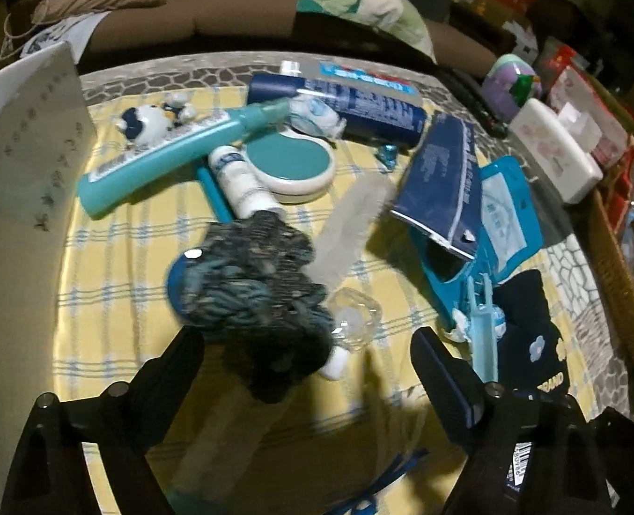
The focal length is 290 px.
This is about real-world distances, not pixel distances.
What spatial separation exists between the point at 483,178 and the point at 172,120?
0.896 feet

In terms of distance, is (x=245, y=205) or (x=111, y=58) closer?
(x=245, y=205)

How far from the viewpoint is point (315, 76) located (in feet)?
0.803

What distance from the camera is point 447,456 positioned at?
14.2cm

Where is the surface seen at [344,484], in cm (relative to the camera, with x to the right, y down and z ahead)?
(1.7, 12.9, 12.6)

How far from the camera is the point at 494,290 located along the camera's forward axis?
0.188 m

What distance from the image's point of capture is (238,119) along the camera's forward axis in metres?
0.182

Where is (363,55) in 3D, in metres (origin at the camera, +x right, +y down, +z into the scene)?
(0.155, -0.644, 0.753)

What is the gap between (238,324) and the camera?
102 millimetres

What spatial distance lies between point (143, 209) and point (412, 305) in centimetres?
20.3

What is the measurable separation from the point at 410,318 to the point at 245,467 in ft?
0.453

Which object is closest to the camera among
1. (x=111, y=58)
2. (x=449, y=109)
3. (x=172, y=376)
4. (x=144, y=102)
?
(x=172, y=376)

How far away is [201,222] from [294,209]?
68mm

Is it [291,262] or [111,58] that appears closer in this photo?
[291,262]

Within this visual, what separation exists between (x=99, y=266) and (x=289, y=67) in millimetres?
253

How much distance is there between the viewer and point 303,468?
128 mm

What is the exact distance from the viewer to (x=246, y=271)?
11.0 cm

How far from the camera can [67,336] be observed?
12.3cm

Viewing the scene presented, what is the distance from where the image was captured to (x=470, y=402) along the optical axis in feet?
0.214

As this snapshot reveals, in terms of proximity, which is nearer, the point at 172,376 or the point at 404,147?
the point at 172,376

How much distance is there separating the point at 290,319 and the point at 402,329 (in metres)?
0.100

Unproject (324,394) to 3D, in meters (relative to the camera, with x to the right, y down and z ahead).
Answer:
(0.005, 0.078, 0.151)

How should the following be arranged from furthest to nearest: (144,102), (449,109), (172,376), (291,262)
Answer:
(449,109) → (144,102) → (291,262) → (172,376)
